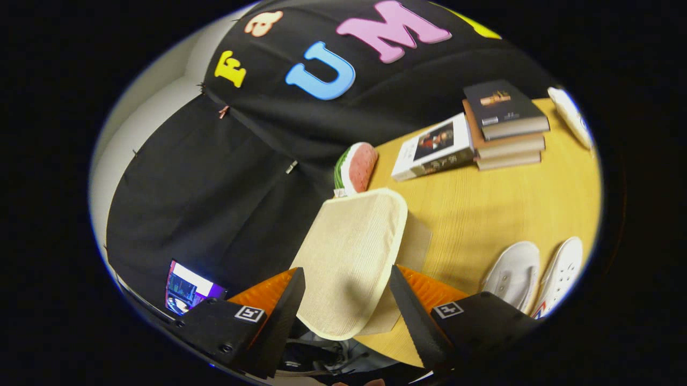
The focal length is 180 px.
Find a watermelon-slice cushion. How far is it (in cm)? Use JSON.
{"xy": [357, 167], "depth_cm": 62.0}
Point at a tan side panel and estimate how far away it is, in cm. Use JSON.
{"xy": [416, 240], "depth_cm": 28.2}
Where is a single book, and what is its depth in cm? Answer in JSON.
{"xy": [433, 147], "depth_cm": 41.1}
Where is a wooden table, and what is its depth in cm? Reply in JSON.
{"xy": [483, 208], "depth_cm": 27.0}
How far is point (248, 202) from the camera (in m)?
0.914
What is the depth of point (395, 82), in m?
0.523
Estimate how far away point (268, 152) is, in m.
1.020
